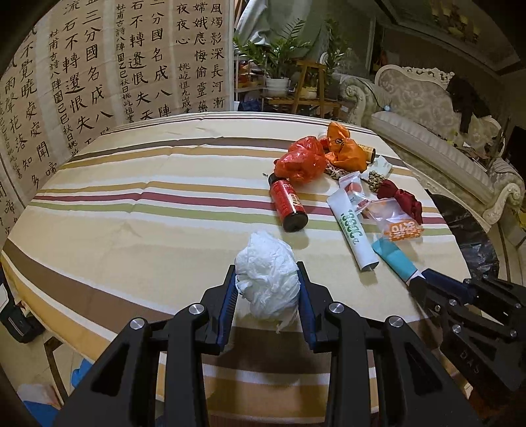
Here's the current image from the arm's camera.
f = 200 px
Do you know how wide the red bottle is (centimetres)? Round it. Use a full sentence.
The real-world width of the red bottle is close to 2 centimetres.
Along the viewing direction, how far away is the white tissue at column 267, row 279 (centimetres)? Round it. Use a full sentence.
In camera coordinates, the white tissue at column 267, row 279 has a depth of 9 centimetres.
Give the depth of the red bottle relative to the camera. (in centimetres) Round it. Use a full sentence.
From where the picture was taken, the red bottle is about 17 centimetres away.
